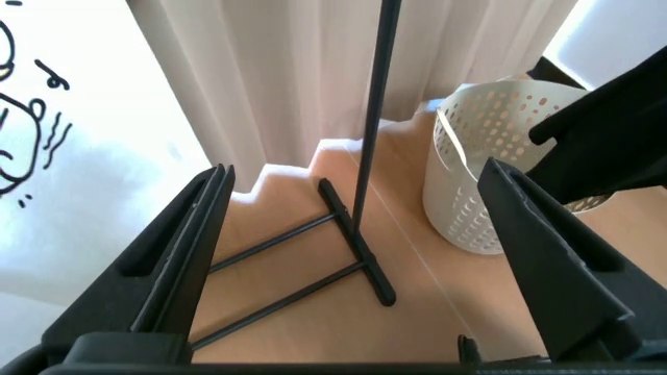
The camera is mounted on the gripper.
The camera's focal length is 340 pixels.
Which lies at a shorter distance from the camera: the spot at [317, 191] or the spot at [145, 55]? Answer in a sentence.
Pretty sure it's the spot at [145, 55].
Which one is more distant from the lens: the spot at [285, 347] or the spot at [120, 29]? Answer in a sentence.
The spot at [285, 347] is the farther one.
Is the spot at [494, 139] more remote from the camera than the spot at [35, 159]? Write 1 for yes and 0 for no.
1
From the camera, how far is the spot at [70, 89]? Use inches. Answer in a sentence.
The depth is 13.5 inches.
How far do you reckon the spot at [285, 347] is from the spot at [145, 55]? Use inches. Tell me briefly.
Roughly 26.9 inches in a straight line.
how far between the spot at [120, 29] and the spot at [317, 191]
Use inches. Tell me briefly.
27.9 inches
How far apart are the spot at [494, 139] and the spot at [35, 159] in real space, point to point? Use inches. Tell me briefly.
Looks like 40.8 inches.
